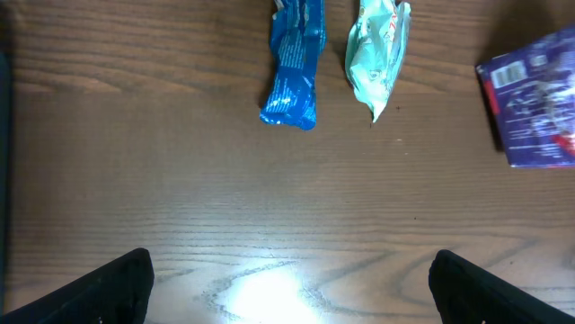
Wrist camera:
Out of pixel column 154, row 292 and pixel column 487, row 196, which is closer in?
Pixel column 154, row 292 is closer to the camera.
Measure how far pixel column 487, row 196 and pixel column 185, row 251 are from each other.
They're about 0.352 meters apart.
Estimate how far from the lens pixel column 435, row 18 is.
Roughly 0.328 meters from the viewpoint.
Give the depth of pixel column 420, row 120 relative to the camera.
0.331 meters or so.
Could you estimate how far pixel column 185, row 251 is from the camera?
About 0.300 meters from the camera.
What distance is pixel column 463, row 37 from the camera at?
It's about 0.334 meters away.
